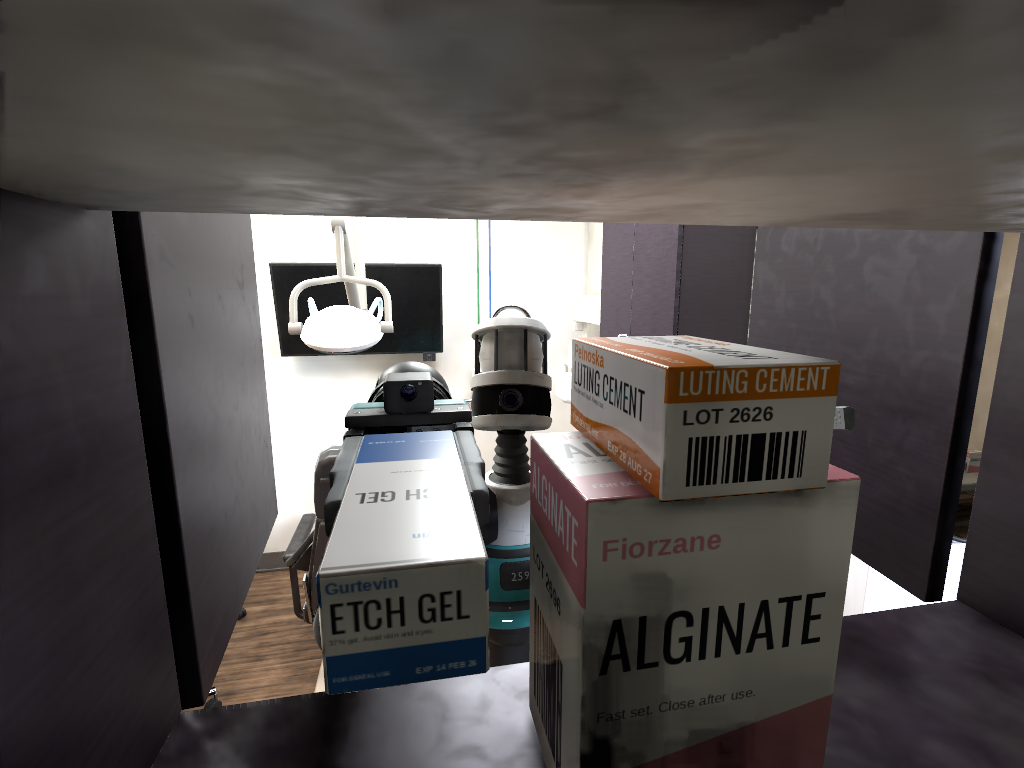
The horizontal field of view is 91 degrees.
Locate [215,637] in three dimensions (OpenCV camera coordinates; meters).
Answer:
(-0.207, 0.177, 0.353)

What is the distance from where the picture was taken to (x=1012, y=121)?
11.1cm

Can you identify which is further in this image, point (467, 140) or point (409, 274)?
point (409, 274)

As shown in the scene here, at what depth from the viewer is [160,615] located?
0.919 feet

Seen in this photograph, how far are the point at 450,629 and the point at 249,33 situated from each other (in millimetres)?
149

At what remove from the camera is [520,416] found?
30.54 inches

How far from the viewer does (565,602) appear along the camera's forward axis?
0.217 m

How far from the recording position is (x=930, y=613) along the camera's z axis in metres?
0.390

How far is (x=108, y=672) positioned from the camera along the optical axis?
0.232m

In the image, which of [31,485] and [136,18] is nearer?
[136,18]

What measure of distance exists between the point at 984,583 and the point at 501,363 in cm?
59.6

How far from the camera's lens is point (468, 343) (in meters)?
3.448

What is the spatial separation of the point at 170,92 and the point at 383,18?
0.172 ft

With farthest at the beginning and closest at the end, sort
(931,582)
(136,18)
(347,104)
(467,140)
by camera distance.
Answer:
(931,582), (467,140), (347,104), (136,18)

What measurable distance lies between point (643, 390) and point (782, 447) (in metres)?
0.055

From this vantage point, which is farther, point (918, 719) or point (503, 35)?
point (918, 719)

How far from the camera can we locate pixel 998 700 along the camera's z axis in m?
0.307

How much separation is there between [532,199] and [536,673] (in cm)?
24.6

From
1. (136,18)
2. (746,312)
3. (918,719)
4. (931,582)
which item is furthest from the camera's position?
(746,312)

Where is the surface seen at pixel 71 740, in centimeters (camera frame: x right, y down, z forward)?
(-18.0, 14.6, 20.6)

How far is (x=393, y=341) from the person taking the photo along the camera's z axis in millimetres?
3168

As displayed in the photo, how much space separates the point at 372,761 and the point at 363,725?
0.083ft

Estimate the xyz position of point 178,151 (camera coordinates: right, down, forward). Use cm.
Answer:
(-8.8, -6.1, 13.3)
